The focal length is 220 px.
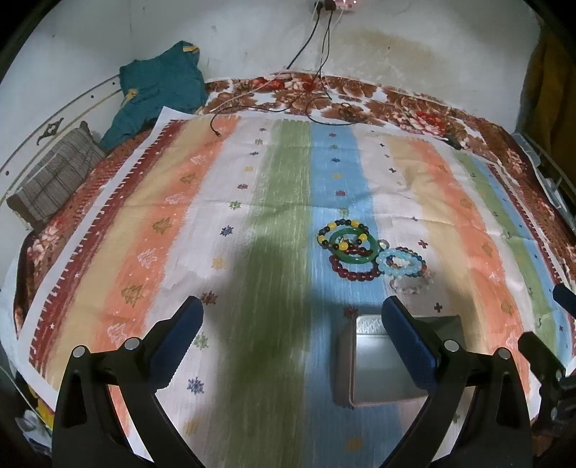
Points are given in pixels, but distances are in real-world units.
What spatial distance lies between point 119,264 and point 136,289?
7.2cm

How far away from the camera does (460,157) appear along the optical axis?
22.38 inches

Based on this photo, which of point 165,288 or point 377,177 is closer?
point 165,288

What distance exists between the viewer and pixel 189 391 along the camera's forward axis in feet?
0.62

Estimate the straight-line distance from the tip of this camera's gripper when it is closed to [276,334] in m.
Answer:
0.14

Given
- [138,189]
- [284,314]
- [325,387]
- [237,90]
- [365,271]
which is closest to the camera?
[325,387]

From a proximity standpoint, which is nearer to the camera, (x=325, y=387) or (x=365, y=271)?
(x=325, y=387)

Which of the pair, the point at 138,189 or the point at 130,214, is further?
the point at 138,189

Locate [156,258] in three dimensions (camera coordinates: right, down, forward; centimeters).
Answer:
(-21.4, 3.3, 30.2)

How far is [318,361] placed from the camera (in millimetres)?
226

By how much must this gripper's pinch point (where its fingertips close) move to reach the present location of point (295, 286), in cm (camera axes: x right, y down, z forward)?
(0.5, 2.9, 15.7)

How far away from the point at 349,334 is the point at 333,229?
18.9 centimetres

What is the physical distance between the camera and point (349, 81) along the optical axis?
0.74m

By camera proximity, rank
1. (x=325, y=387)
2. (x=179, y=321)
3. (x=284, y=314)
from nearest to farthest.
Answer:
(x=179, y=321), (x=325, y=387), (x=284, y=314)

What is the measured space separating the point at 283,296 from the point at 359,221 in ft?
0.61

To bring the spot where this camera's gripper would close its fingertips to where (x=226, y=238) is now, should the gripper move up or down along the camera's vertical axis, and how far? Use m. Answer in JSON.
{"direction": "up", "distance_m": 0.034}

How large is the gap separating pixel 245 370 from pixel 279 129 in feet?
1.86

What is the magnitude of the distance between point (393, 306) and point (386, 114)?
2.684 feet

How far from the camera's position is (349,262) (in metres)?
0.32

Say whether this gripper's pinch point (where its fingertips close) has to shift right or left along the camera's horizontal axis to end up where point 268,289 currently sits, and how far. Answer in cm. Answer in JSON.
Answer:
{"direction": "left", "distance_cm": 3.1}

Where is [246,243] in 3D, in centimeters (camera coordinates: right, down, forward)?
(-6.7, 0.9, 32.6)

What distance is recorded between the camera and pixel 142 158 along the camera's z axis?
49.1 cm

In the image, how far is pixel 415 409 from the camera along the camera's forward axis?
0.575 feet

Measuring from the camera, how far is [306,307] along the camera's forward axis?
0.27m

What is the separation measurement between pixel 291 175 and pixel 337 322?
301mm

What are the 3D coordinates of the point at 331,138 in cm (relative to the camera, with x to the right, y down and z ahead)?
(10.5, -26.8, 54.7)

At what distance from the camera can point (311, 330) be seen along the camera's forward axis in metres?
0.25
